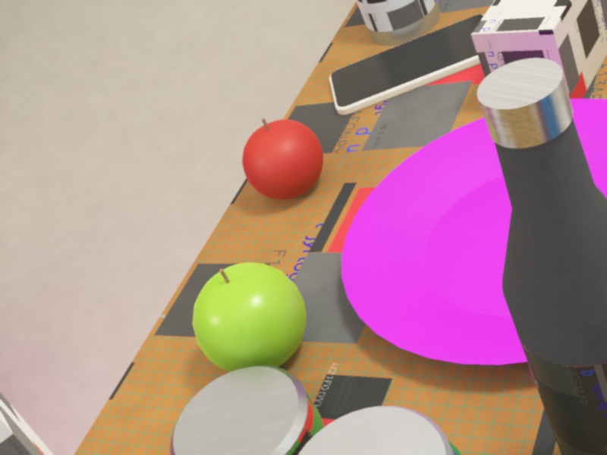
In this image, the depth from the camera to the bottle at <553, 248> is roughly 366 mm.
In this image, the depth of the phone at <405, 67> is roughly 835 mm.
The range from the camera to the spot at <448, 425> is 541 mm.
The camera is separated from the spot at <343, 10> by 3012 mm.
